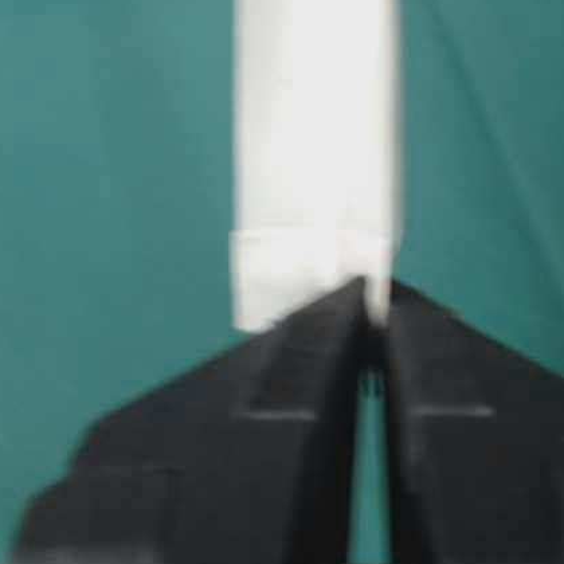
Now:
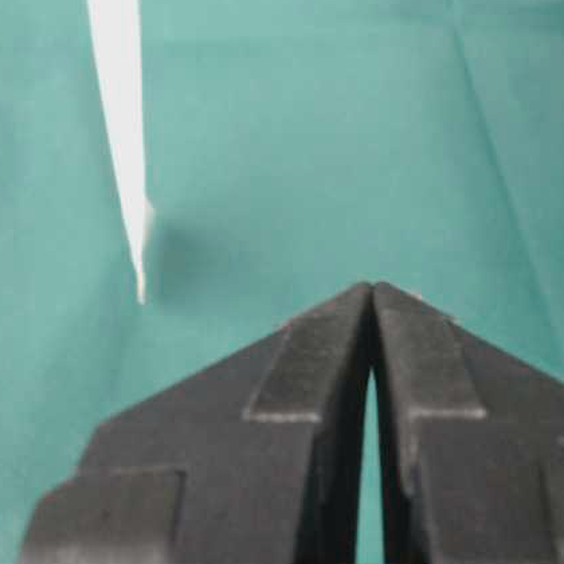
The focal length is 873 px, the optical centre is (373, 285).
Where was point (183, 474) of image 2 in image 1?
on the gripper
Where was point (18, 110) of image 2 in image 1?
out of view
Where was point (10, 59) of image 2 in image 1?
out of view
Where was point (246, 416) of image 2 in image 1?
on the gripper
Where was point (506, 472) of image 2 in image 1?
on the gripper
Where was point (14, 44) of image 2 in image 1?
out of view
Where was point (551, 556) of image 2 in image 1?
on the gripper
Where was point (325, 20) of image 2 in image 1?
out of view
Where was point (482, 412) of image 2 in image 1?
on the gripper
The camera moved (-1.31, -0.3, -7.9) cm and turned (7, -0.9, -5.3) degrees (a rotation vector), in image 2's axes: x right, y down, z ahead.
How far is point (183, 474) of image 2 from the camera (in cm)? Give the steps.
Same point in image 1: it moves with the camera, so can't triangulate
Depth by eye ≈ 8.1 cm
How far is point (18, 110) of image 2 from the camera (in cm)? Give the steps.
Same point in image 1: out of view, so can't triangulate
Depth by eye ≈ 42.4 cm
